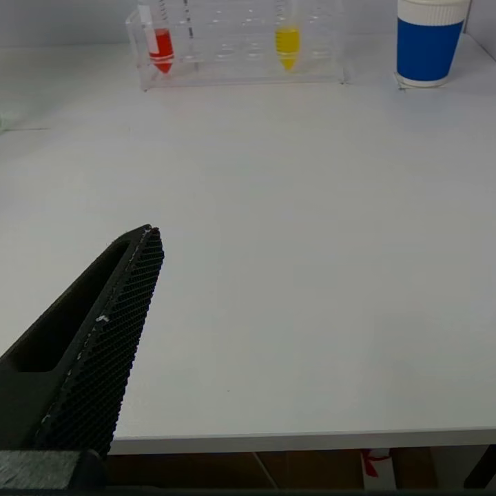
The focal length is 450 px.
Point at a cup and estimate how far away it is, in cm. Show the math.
Pixel: (426, 66)
Endpoints: (397, 42), (456, 44)
Size in the image = √((456 − 397)² + (44 − 42)²) = 59 px
True size ≈ 6.1 cm
Distance = focal length × true size / size in the image = 450 × 6.1 / 59 = 46.5 cm
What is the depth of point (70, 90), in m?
0.521
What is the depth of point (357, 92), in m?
0.496
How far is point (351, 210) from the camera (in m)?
0.340
